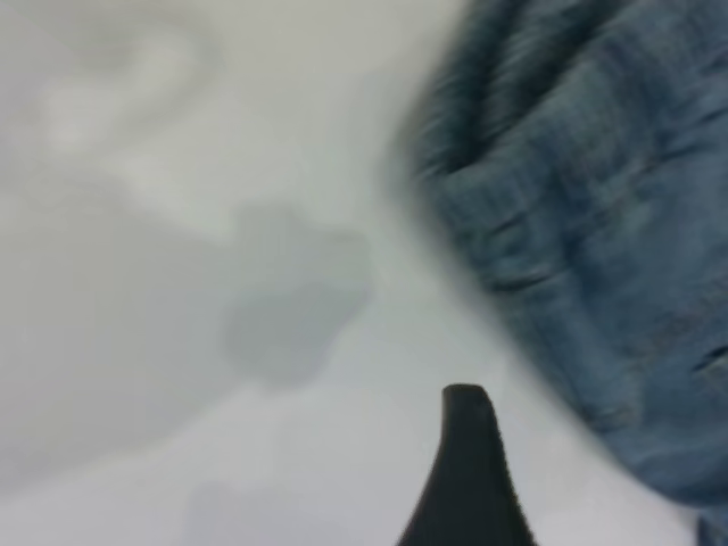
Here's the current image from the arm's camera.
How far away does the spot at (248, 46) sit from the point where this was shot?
18.9 cm
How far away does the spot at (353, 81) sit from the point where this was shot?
20.7 cm
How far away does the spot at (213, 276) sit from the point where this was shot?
19.4 cm
